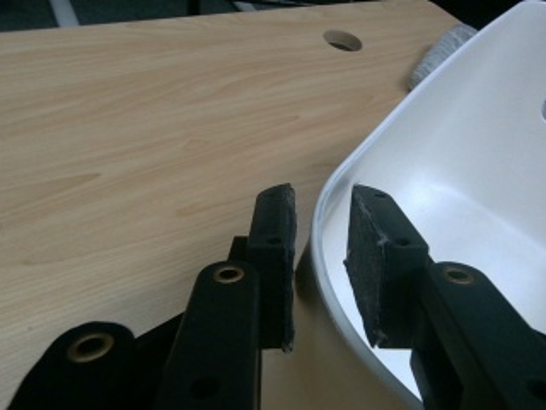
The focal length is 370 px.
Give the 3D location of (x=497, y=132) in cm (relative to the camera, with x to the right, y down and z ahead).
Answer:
(15.9, -5.2, 25.6)

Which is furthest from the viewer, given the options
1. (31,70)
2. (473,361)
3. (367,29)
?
(367,29)

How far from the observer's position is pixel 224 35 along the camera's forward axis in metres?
0.408

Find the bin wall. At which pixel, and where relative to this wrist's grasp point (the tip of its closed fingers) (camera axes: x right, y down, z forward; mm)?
(488, 171), offset (148, -33, 158)

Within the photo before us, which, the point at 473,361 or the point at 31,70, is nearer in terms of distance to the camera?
the point at 473,361

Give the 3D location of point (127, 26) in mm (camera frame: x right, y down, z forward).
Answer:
(-149, -183, 384)

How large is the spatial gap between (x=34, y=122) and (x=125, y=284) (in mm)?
157

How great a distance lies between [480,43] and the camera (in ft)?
0.678

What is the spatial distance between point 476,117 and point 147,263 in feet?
0.790

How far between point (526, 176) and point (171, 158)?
0.262m

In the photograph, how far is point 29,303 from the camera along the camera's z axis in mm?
202

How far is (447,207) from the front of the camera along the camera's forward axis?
281 millimetres

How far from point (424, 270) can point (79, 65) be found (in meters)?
0.356

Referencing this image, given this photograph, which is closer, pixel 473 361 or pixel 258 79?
pixel 473 361

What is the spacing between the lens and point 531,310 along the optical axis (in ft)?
0.793

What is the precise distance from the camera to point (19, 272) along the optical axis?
21.2cm

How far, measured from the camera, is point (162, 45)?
1.234 feet

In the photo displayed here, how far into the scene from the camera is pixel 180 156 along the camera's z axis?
11.28 inches
